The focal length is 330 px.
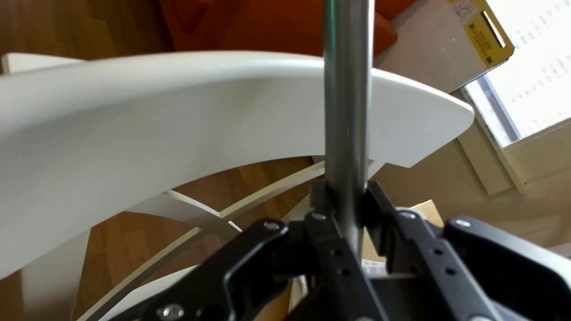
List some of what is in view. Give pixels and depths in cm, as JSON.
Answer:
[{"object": "white chair", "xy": [200, 111], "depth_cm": 16.0}]

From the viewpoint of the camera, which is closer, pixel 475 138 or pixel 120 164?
pixel 120 164

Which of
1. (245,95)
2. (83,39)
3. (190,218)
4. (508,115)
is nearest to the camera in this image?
(245,95)

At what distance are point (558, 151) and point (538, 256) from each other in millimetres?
1122

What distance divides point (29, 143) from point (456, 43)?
1234 millimetres

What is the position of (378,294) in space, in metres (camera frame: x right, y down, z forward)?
(0.024, 0.035, 0.086)

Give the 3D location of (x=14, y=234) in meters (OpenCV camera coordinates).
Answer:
(-0.104, 0.028, 0.125)

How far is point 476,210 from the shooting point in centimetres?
112.8

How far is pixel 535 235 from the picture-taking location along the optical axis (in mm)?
1031

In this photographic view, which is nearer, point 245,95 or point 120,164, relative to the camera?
point 120,164

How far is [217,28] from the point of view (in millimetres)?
891

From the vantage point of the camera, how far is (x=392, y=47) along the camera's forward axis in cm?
123.1

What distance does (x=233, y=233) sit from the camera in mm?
427

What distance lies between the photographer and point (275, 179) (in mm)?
1379

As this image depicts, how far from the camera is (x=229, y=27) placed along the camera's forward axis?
872 mm

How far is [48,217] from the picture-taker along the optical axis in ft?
0.440

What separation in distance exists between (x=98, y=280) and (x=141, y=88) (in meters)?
0.958

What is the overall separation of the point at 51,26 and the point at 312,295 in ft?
4.469
